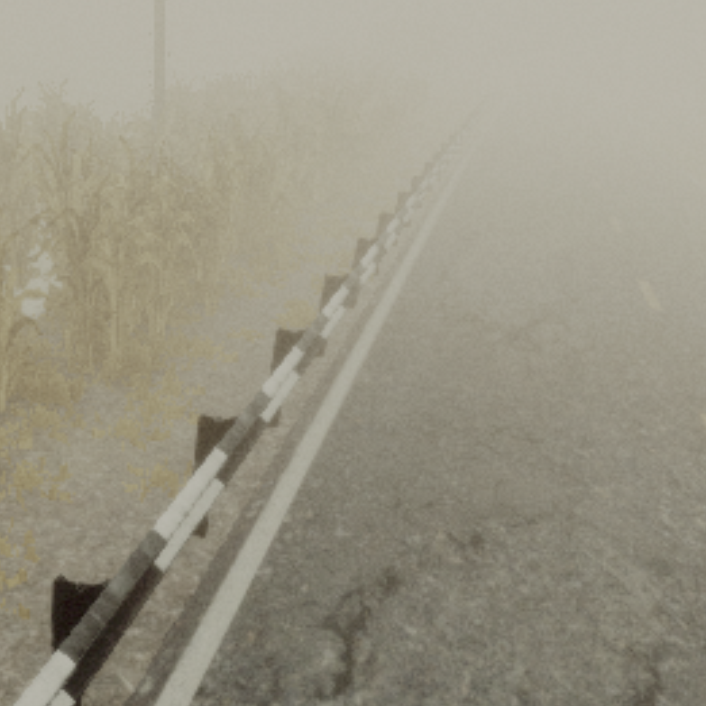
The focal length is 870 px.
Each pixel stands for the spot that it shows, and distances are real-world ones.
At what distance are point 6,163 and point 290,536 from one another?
8318 mm

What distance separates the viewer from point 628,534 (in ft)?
21.4

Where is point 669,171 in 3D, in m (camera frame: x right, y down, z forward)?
(10.62, -5.89, 32.01)

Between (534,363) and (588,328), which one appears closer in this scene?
(534,363)

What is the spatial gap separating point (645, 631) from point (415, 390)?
3.80 m

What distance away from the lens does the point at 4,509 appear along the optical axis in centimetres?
578

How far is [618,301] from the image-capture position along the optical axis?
13.2 m

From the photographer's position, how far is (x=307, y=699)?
4313 millimetres

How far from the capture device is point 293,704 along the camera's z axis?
426 centimetres

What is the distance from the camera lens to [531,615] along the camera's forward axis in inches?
210

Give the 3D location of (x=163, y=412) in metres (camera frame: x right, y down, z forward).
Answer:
(-1.73, 0.57, 7.71)

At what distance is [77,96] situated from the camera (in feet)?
101

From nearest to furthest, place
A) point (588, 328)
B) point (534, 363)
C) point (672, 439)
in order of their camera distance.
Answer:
point (672, 439), point (534, 363), point (588, 328)

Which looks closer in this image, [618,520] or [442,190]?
[618,520]

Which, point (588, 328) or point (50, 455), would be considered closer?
point (50, 455)

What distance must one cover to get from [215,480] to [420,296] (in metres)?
7.32

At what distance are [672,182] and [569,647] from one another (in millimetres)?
26203

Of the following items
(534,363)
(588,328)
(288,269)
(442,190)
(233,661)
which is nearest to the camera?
(233,661)

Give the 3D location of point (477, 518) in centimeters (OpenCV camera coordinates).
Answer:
(90, 125, 642)
